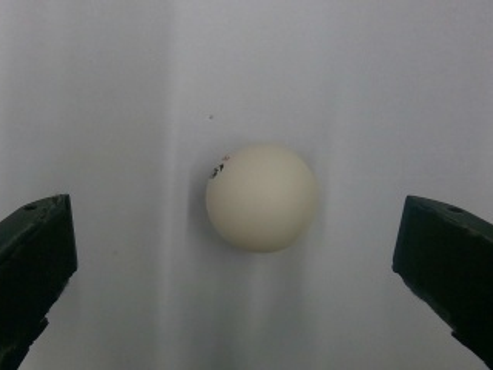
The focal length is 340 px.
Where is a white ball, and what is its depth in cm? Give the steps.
Position in the image: (262, 188)
Opposite edges: (207, 197), (316, 197)
Span in the image = 316 - 207 = 109 px
Real span ≈ 3.9 cm
Depth = focal length * real span / span in the image = 340 * 3.9 / 109 = 12.2 cm
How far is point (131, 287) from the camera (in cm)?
15.7
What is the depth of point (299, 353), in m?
0.153
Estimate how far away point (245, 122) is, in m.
0.146
